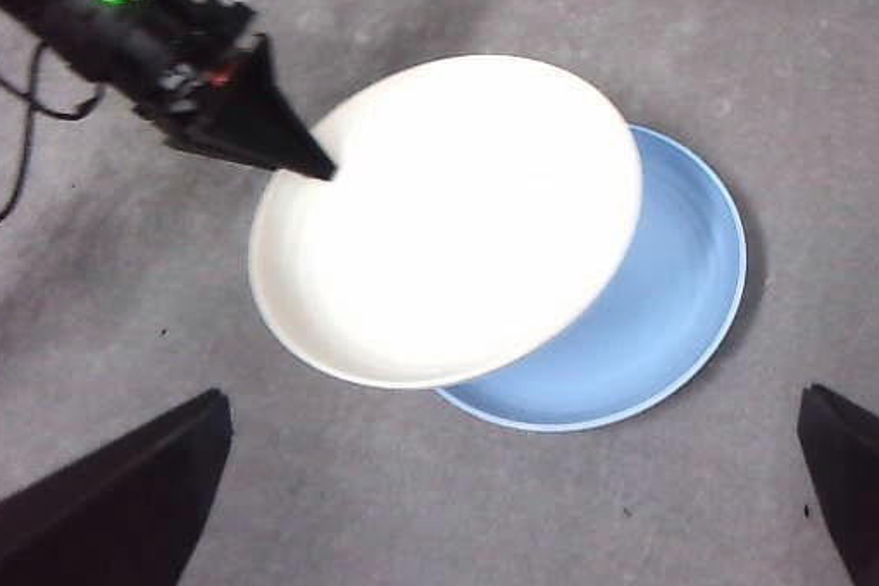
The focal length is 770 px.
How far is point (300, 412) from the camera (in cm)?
44.3
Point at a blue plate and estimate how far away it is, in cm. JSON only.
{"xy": [662, 316], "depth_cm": 42.3}
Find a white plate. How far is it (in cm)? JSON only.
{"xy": [474, 219], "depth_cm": 39.4}
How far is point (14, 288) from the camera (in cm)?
54.7
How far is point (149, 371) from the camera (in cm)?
48.3
